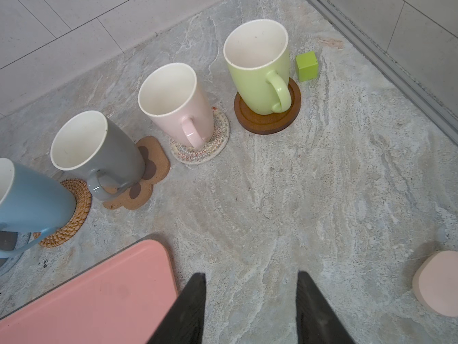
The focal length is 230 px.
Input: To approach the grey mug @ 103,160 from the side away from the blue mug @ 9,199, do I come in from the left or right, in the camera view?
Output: right
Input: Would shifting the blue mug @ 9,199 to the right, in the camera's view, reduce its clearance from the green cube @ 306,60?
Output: yes
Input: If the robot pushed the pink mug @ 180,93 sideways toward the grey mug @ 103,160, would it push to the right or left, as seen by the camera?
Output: left
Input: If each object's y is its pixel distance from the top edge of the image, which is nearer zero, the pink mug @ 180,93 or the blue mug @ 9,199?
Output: the pink mug
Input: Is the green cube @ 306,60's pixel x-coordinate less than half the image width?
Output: no
